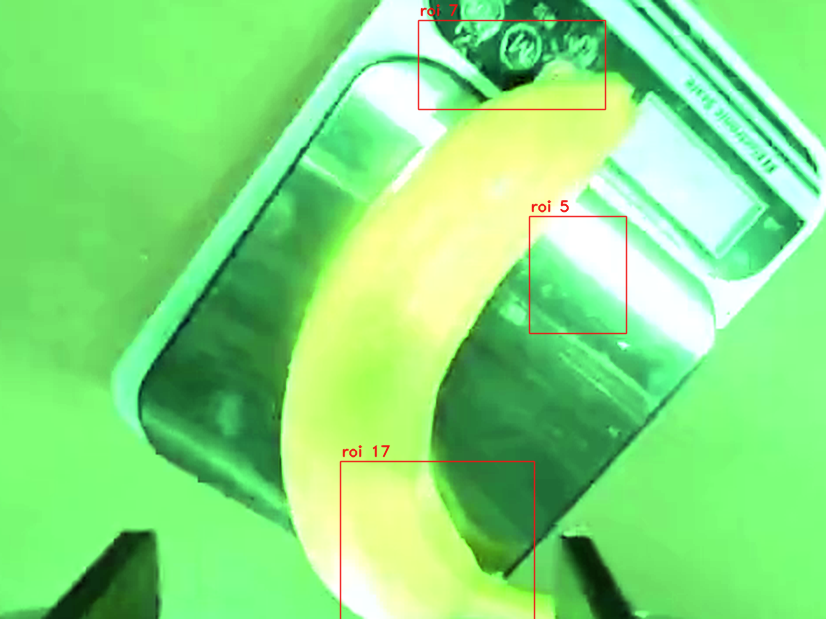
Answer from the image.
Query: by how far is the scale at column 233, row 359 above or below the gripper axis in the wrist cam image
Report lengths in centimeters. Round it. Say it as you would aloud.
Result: up three centimetres
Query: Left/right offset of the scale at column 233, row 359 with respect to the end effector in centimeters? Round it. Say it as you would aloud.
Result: left four centimetres
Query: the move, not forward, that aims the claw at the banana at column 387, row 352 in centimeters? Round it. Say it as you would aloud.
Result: right one centimetre; up four centimetres
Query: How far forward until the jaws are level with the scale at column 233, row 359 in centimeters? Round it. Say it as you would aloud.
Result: six centimetres
